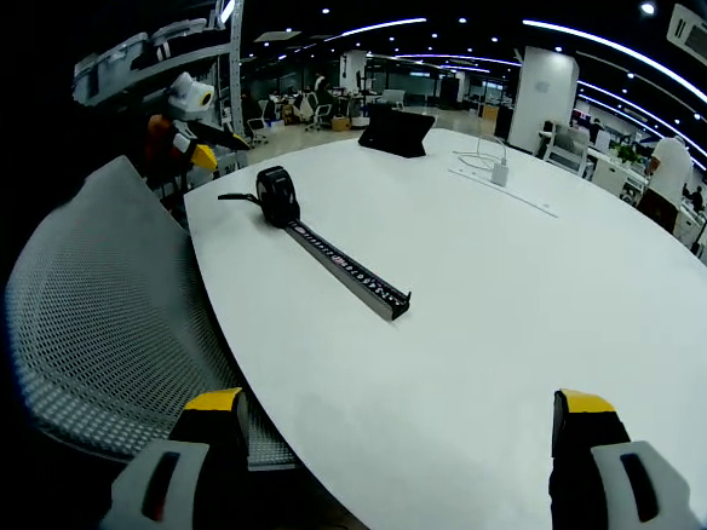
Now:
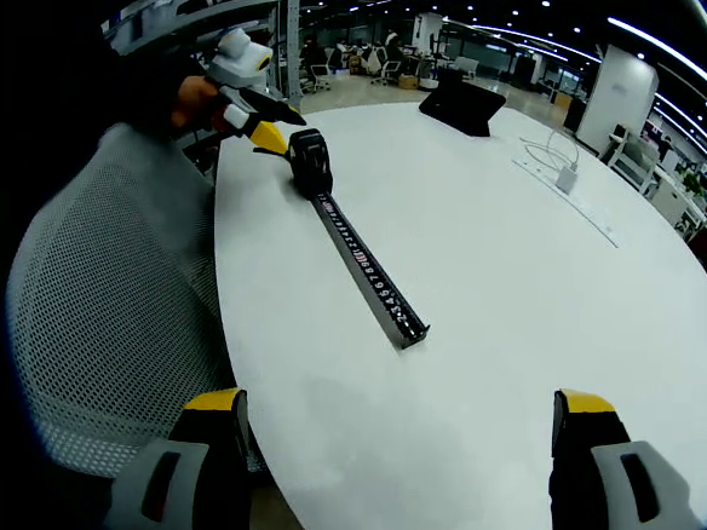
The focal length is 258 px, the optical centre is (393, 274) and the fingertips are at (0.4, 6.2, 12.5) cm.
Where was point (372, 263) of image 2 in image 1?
[349, 262]
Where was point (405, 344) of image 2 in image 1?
[394, 315]
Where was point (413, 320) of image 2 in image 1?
[395, 294]
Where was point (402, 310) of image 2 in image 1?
[384, 289]
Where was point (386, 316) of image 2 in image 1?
[372, 297]
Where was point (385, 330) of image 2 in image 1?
[373, 309]
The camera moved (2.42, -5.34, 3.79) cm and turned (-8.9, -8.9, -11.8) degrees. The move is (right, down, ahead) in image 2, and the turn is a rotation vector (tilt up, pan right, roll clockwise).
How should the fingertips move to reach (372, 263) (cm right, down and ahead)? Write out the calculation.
In image 1: (349, 262)
Lens distortion: small
Corrected for the turn = (349, 262) rotated by (8.9, 8.9, 11.8) degrees = (396, 217)
Disparity in y = 217 − 263 = -46 px
Pixels from centre = 217 − 274 = -57 px
Depth = (focal length × move down − pixels from centre × move ahead) ÷ disparity = (258 × (-5.34) − (-57) × 3.79) ÷ (-46) = (-1377.72 − (-216.03)) ÷ (-46) = -1161.69 ÷ (-46) = 25.3 cm
Right of the camera = (x − centre x) × depth ÷ focal length = (372 − 393) × 25.3 ÷ 258 = -2.1 cm
Down from the camera = (y − centre y) × depth ÷ focal length = (263 − 274) × 25.3 ÷ 258 = -1.1 cm
From the fingertips = (right, down, depth) − fingertips = (-2.1, -1.1, 25.3) − (0.4, 6.2, 12.5) = (-2.5, -7.3, 12.8) cm
Would closing now pinch that exact spot? no
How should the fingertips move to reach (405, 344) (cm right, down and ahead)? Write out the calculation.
In image 1: (394, 315)
Lens distortion: small
Corrected for the turn = (394, 315) rotated by (8.9, 8.9, 11.8) degrees = (430, 278)
Disparity in y = 278 − 344 = -66 px
Pixels from centre = 278 − 274 = 4 px
Depth = (focal length × move down − pixels from centre × move ahead) ÷ disparity = (258 × (-5.34) − 4 × 3.79) ÷ (-66) = (-1377.72 − 15.16) ÷ (-66) = -1392.88 ÷ (-66) = 21.1 cm
Right of the camera = (x − centre x) × depth ÷ focal length = (405 − 393) × 21.1 ÷ 258 = 1.0 cm
Down from the camera = (y − centre y) × depth ÷ focal length = (344 − 274) × 21.1 ÷ 258 = 5.7 cm
From the fingertips = (right, down, depth) − fingertips = (1.0, 5.7, 21.1) − (0.4, 6.2, 12.5) = (0.6, -0.5, 8.6) cm
Would closing now pinch that exact spot? no
